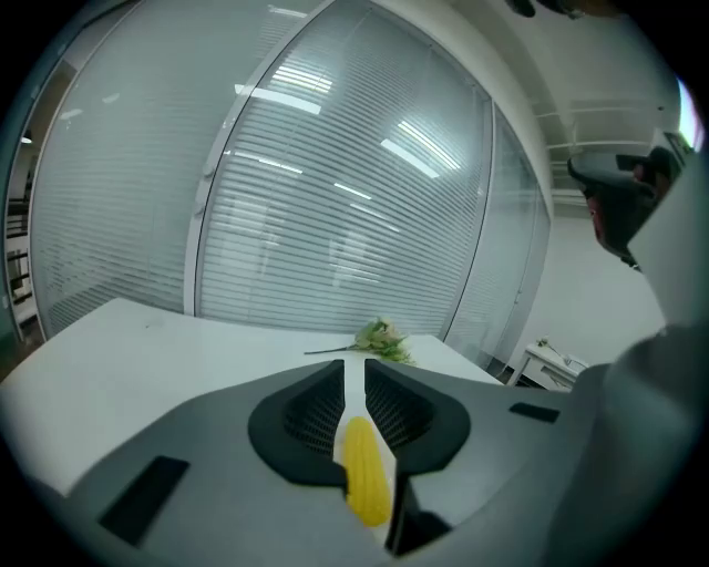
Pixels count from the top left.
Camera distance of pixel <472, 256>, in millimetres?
~754mm
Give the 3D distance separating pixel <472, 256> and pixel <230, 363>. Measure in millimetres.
~1022mm
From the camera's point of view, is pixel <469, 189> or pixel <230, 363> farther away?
pixel <469, 189>
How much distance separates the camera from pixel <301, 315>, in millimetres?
~501mm
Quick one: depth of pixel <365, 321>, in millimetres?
~604mm
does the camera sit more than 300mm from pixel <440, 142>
yep
